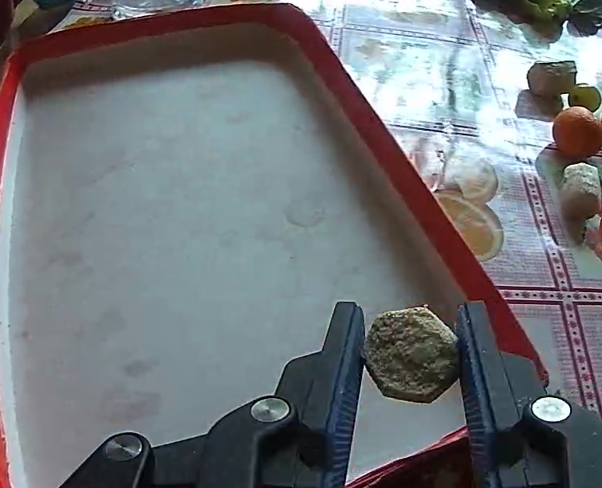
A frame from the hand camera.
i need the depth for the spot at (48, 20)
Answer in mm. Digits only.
366
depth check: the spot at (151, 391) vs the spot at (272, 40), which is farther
spot at (272, 40)
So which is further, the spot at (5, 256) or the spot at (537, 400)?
spot at (5, 256)
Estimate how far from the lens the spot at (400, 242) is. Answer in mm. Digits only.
231
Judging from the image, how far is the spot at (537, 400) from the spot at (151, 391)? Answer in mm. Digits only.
147
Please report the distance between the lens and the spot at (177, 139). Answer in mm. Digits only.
269
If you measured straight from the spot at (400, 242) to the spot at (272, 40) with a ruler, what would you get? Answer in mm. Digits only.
186
